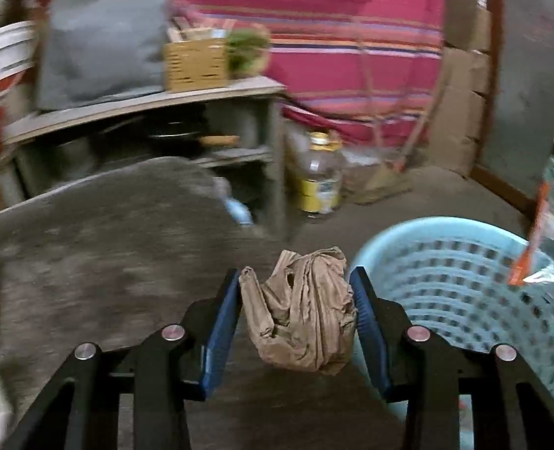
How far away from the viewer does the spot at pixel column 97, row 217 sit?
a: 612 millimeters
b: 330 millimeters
b
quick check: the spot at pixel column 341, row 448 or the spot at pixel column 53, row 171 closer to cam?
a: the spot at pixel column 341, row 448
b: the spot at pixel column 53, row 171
a
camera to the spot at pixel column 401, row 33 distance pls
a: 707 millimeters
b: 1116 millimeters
b
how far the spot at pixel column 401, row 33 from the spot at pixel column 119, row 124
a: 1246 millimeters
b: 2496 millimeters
a
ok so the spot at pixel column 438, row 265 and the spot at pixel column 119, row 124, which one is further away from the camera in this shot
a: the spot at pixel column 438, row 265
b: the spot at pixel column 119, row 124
b
